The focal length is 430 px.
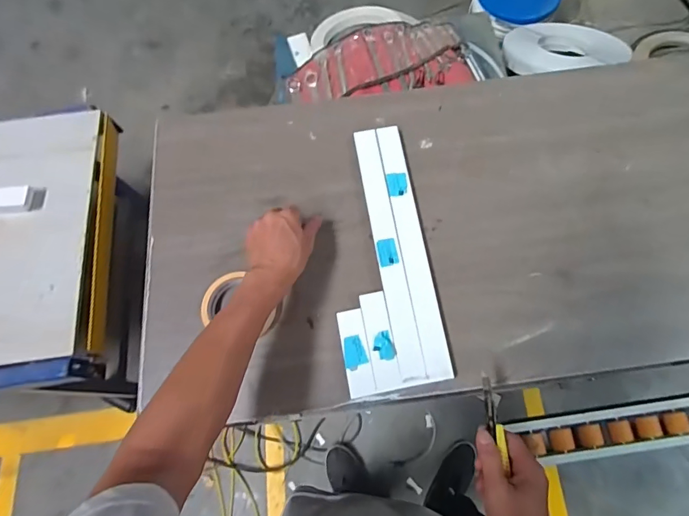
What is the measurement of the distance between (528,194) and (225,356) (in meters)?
0.48

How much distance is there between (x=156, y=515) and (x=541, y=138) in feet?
2.24

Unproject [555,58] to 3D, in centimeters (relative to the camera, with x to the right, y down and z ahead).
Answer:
(62.0, -58.6, 118.7)

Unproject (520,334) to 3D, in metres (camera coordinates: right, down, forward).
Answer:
(0.244, 0.106, 0.565)

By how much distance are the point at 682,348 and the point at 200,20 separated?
7.631 feet

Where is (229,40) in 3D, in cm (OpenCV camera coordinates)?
(-52.5, -101.3, 204.6)

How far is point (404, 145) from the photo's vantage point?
67.8 centimetres

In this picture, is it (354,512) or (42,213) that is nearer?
(354,512)

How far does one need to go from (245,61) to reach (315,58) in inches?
42.04

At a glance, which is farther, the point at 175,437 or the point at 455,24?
the point at 455,24

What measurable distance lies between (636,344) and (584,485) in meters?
0.96

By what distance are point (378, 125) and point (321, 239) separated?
0.707ft

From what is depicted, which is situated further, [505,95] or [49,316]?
[49,316]

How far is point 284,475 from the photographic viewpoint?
1.36m

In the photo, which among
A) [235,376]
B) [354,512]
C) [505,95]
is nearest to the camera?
[235,376]

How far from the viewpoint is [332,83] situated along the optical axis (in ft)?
3.35

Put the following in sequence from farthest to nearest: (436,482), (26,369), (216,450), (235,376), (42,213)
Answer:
1. (216,450)
2. (436,482)
3. (42,213)
4. (26,369)
5. (235,376)

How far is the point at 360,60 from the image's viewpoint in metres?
1.01

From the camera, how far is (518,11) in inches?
57.85

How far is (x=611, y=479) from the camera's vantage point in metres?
1.22

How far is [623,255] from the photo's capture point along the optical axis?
56.1 cm

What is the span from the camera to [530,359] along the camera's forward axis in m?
0.55

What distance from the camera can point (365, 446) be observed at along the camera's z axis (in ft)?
4.51
